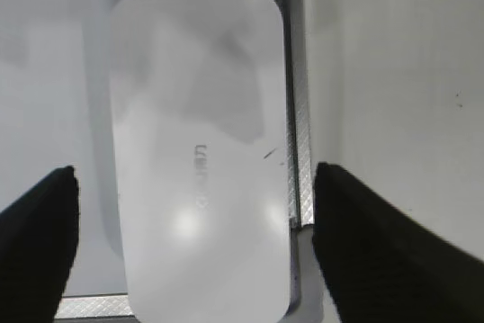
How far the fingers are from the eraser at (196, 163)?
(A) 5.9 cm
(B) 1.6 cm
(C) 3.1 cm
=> (C) 3.1 cm
